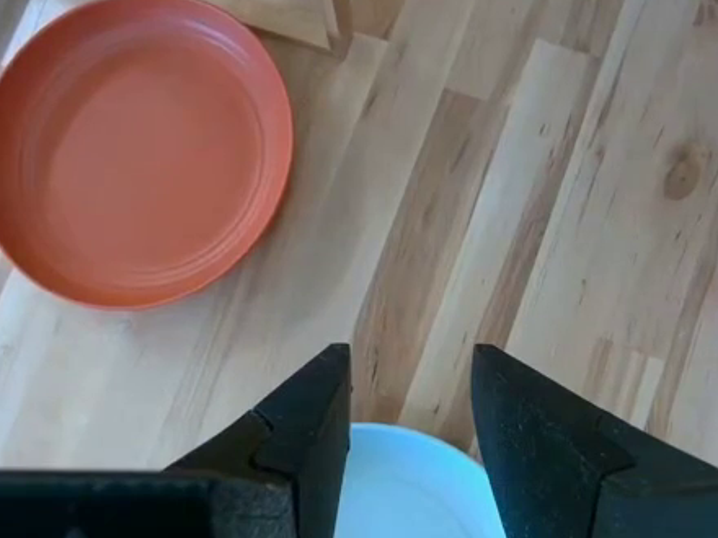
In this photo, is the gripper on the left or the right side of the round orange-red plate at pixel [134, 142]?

Right

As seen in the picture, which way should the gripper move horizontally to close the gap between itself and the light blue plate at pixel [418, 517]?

Right

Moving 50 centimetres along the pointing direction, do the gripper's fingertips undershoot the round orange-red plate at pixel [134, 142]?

No

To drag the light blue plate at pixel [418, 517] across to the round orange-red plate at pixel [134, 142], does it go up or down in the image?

Up

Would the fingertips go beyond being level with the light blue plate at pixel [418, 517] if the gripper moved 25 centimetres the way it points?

Yes

